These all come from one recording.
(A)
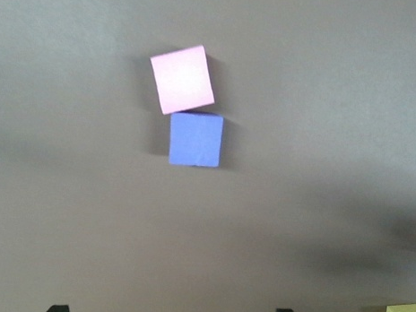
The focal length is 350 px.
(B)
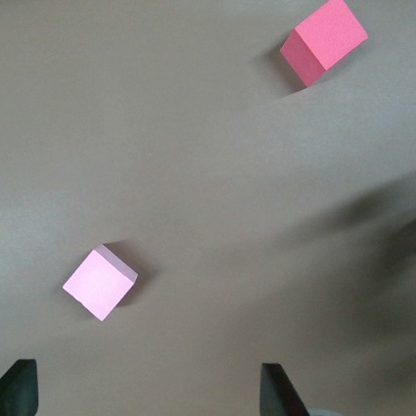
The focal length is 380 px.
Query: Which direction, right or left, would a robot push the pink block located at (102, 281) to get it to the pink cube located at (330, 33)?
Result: Right.
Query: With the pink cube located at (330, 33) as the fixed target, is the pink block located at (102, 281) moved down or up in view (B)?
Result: Up.
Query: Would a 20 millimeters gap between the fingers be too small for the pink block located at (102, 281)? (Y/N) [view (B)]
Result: Y.
